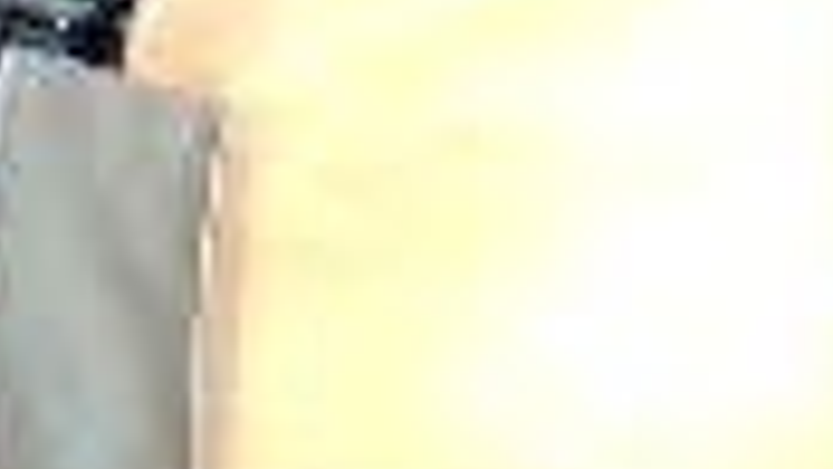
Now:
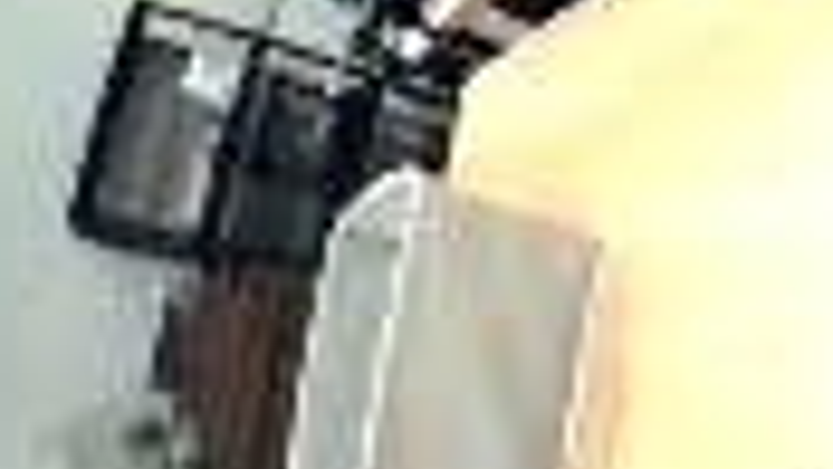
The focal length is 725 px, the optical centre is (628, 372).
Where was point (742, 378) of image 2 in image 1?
[334, 219]
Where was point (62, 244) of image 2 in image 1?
out of view
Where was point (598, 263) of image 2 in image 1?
[224, 123]
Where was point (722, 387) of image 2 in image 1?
[320, 234]
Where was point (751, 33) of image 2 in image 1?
out of view
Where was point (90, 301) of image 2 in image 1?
out of view
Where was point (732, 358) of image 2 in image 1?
[326, 200]
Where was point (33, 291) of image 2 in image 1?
out of view
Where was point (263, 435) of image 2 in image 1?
hidden
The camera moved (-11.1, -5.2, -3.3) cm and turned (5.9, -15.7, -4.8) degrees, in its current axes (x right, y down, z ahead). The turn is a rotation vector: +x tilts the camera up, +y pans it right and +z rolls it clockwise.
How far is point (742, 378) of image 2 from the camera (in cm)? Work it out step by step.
In image 1: (334, 219)
Lens distortion: too large to triangulate
Depth ~ 42.3 cm
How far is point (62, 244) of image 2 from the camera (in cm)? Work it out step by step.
In image 1: out of view, so can't triangulate
Depth ~ 213.2 cm
